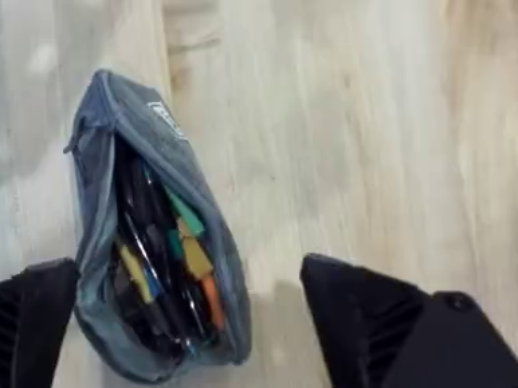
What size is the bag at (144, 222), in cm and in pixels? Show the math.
Physical size ≈ 22.1 cm
Edge pixels: (112, 72), (176, 373)
Size in pixels = √((176 - 112)² + (373 - 72)²) = 308 px
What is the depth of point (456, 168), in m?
0.40
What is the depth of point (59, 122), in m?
0.41
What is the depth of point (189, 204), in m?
0.32
